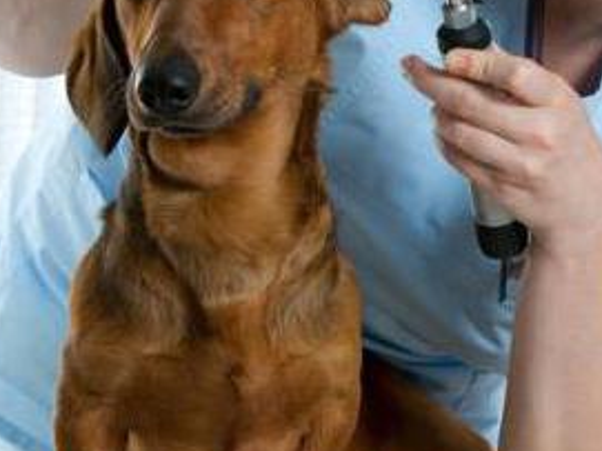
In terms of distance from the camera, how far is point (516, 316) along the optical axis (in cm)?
84

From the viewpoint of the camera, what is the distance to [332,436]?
0.72 meters

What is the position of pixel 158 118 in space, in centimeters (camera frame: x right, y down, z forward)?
(-6, -5, 61)

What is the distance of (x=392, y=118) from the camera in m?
0.89

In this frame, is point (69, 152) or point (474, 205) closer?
point (474, 205)

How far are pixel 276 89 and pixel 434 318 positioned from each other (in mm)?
287

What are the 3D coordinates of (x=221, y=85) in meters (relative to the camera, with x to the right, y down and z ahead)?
(-0.04, -0.06, 0.63)

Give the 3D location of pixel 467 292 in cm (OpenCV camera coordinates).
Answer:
(11, 4, 91)

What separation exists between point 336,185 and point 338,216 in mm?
21

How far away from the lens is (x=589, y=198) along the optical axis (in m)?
0.78

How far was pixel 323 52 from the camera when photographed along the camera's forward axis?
2.43 ft

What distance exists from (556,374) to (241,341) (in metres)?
0.24

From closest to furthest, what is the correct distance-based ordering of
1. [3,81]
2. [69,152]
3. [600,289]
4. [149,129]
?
[149,129], [600,289], [69,152], [3,81]

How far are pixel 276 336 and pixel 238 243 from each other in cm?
5

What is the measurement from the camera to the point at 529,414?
0.83m

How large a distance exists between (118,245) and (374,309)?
28 cm

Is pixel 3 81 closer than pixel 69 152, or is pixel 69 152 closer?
pixel 69 152

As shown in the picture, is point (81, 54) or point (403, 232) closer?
point (81, 54)

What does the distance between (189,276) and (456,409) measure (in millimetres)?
426

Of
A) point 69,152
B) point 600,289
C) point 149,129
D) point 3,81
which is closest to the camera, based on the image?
point 149,129

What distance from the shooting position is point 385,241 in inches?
35.4

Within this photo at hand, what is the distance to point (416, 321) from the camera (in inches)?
36.5

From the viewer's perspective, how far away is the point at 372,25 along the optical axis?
2.57ft
